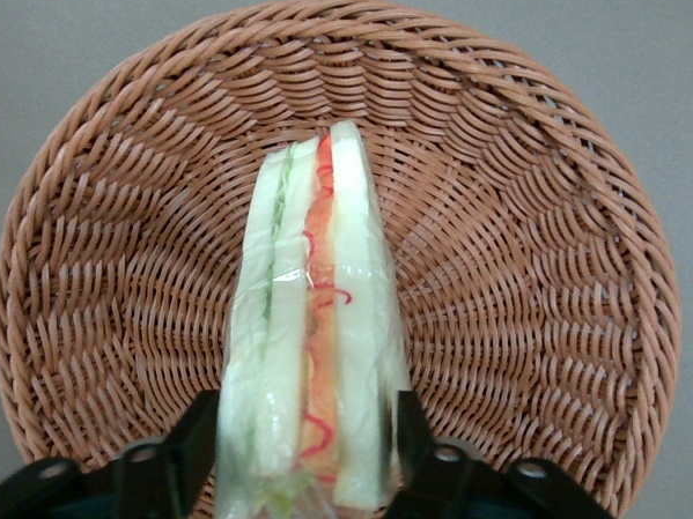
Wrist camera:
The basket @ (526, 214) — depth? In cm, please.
About 21.1 centimetres.
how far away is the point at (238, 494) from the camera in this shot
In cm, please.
About 14.0 centimetres.
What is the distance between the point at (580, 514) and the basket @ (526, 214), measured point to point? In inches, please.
About 5.8 inches.
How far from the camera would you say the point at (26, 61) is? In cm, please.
About 23.1 centimetres.
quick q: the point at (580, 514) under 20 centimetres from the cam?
Yes.
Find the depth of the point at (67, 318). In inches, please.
About 8.4 inches.
